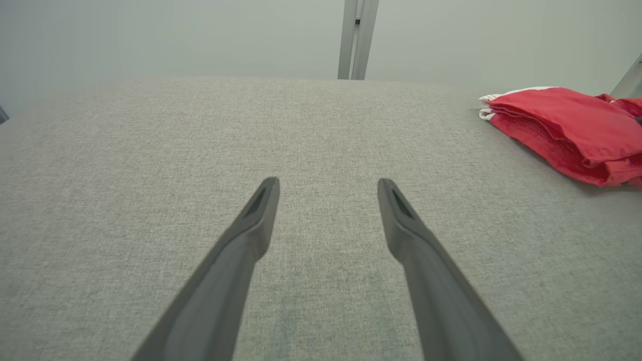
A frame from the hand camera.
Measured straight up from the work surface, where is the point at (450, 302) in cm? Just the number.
8.9
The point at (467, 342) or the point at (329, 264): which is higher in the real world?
point at (467, 342)
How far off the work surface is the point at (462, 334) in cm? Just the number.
9.1
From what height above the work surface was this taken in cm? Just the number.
15.0
